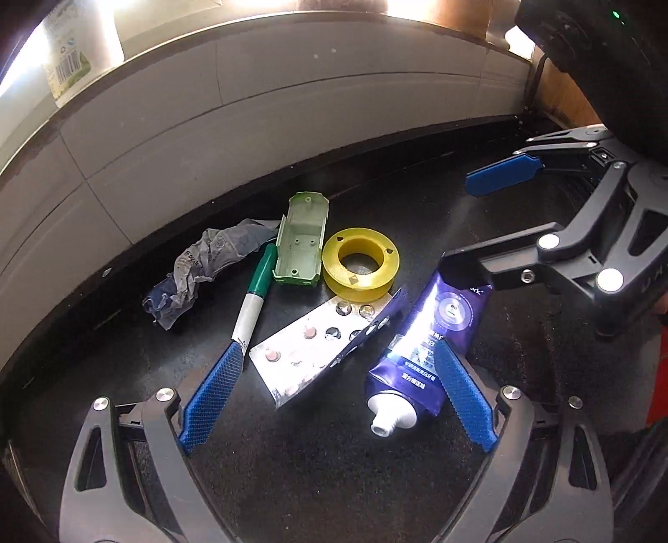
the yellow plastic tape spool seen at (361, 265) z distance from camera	20.3cm.
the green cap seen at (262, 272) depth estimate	18.2cm.
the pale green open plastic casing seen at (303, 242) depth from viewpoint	19.1cm.
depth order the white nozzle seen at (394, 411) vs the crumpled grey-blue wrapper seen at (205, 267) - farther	The crumpled grey-blue wrapper.
